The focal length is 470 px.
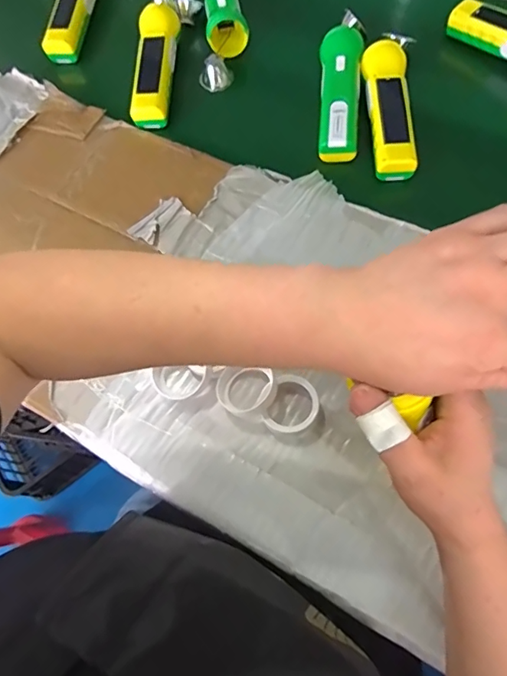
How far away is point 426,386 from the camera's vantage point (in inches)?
9.28

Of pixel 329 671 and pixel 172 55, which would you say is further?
pixel 172 55

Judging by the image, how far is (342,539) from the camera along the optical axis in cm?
37.4

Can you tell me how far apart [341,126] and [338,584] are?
453mm

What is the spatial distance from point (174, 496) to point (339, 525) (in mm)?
141

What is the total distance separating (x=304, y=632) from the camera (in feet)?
0.823

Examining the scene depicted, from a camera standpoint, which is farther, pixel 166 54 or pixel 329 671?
pixel 166 54

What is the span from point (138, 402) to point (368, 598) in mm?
253

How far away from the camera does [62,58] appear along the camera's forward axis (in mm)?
635

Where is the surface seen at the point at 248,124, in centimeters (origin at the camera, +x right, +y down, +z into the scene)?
(-0.6, -29.8, 65.8)

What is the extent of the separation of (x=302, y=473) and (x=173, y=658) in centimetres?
20.7

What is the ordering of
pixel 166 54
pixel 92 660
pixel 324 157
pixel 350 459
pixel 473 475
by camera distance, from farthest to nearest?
1. pixel 166 54
2. pixel 324 157
3. pixel 350 459
4. pixel 473 475
5. pixel 92 660

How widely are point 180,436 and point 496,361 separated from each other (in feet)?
0.922

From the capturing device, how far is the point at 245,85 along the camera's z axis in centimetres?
63.3

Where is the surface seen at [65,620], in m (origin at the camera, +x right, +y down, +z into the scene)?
(-0.082, 0.123, 0.205)

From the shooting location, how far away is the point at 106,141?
57.9cm

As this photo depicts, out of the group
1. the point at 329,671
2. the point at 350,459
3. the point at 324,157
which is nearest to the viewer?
the point at 329,671

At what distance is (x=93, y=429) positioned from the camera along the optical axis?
17.09 inches

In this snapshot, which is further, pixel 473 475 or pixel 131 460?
pixel 131 460

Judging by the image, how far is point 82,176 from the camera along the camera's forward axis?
1.855 ft

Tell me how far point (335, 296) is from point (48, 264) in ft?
0.519

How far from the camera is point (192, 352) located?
0.259 metres

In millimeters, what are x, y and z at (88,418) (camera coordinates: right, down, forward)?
(-153, 75, 438)
